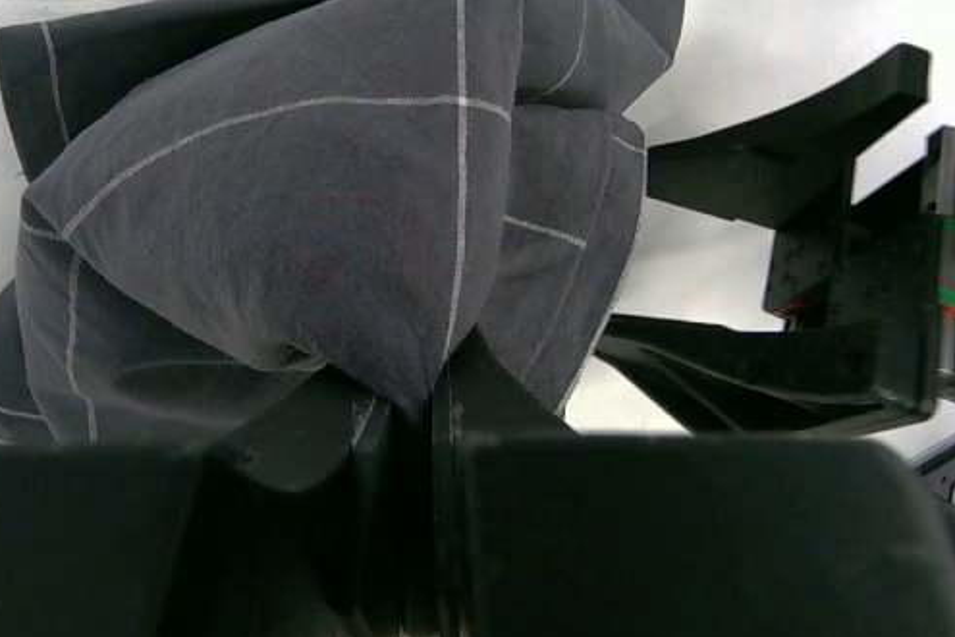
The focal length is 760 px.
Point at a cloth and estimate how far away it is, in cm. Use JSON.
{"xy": [352, 155], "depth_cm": 11.3}
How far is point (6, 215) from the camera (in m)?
0.203
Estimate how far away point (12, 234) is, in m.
0.205
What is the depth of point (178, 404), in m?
0.161
